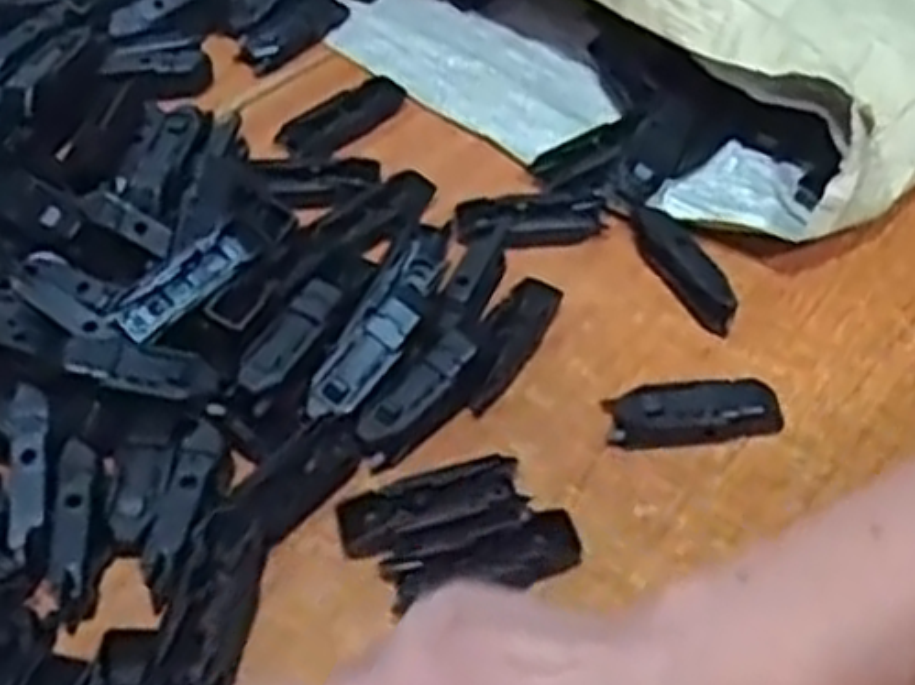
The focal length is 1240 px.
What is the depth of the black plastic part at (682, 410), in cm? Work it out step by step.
Edges: (611, 420), (781, 407)
Real size ≈ 6.6 cm
Size in pixels = √((781 − 611)² + (420 − 407)²) = 170 px
Depth = focal length × real size ÷ size in pixels = 1240 × 6.6 ÷ 170 = 48.1 cm
